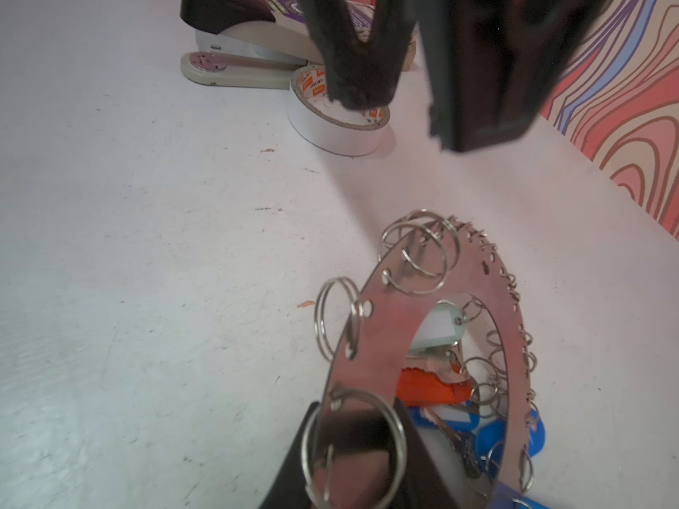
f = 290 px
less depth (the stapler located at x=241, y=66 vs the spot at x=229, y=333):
spot at x=229, y=333
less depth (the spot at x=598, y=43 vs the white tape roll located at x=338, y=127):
white tape roll located at x=338, y=127
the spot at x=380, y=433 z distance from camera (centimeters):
7
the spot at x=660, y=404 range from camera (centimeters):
20
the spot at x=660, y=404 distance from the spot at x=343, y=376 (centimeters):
27
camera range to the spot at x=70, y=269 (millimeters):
140
